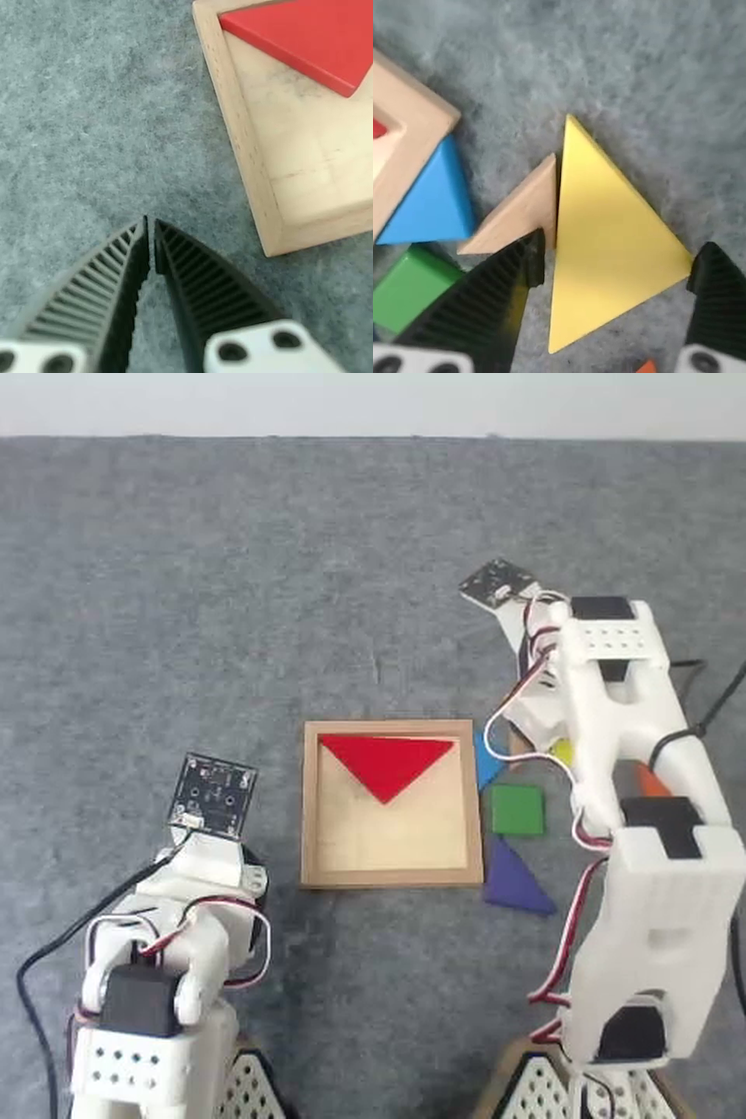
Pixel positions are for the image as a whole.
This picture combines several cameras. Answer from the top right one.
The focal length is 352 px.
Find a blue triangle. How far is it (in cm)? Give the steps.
Location: (429, 201)
Edges: (411, 188), (474, 229)
Size in pixels = √((474 − 411)² + (229 − 188)²) = 75 px
Real size ≈ 2.4 cm
Depth = focal length × real size / size in pixels = 352 × 2.4 / 75 = 11.3 cm
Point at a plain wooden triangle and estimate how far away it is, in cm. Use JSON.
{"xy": [518, 217], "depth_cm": 11.3}
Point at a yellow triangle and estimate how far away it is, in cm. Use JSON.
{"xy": [604, 209], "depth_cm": 10.6}
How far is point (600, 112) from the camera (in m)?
0.107
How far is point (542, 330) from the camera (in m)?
0.145
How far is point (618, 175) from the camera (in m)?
0.102
